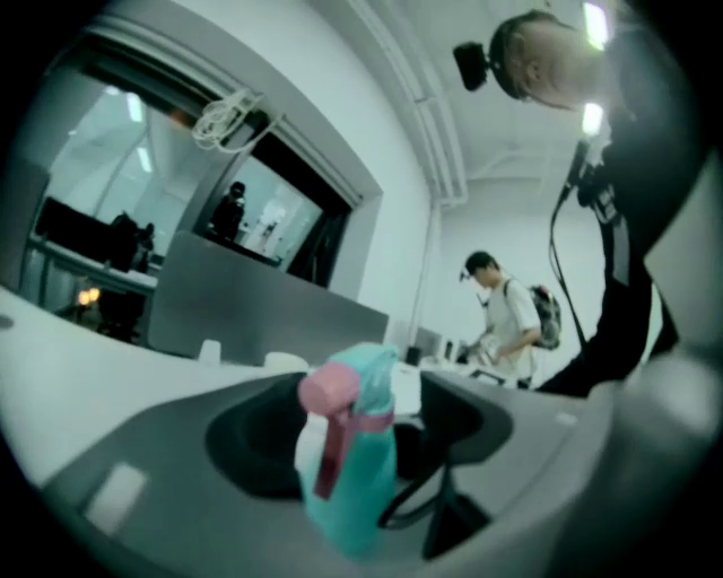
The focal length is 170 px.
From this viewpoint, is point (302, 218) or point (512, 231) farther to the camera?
point (512, 231)

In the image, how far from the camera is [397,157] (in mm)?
1155

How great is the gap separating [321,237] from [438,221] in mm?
1704

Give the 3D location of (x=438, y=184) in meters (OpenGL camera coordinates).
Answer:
(0.934, 1.302, -1.809)

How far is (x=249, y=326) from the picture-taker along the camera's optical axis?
34.1 cm

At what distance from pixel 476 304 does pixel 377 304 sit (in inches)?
54.48

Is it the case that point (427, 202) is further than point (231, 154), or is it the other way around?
point (427, 202)

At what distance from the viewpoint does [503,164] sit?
1.721m

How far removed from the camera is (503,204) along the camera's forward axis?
1803 millimetres

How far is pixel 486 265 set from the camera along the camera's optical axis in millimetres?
876

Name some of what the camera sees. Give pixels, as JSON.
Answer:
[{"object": "backpack", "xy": [548, 320]}]

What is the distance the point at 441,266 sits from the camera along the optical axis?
2.106 meters

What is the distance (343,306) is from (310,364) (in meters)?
0.214

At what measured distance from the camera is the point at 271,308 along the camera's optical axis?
1.243 ft

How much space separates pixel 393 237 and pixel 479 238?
1.495 meters

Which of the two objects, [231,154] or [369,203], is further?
[369,203]

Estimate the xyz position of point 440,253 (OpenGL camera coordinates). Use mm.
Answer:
(1034, 486, -2154)

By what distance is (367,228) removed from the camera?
1.012 metres
